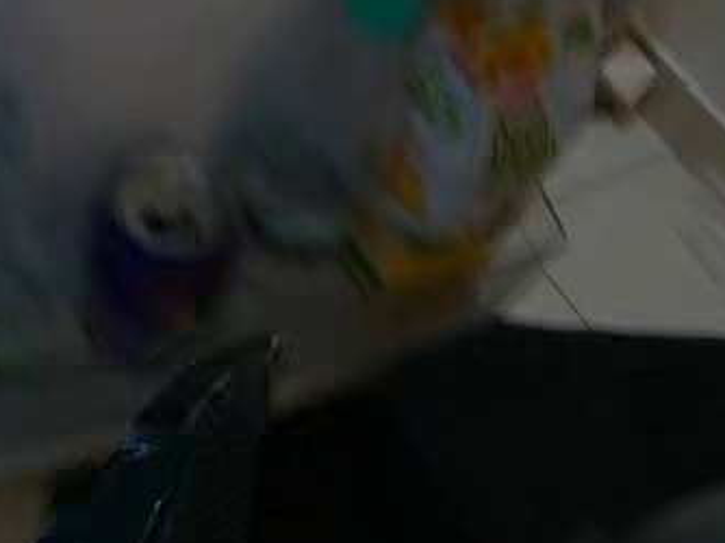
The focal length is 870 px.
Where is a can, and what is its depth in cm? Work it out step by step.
Position in the image: (161, 248)
Edge pixels: (89, 252), (232, 261)
Span in pixels = √((232 − 89)² + (261 − 252)²) = 143 px
Physical span ≈ 6.4 cm
Distance = focal length × physical span ÷ span in pixels = 870 × 6.4 ÷ 143 = 38.9 cm
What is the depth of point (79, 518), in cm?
7.4
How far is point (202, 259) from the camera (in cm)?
39.3
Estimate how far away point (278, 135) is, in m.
0.397
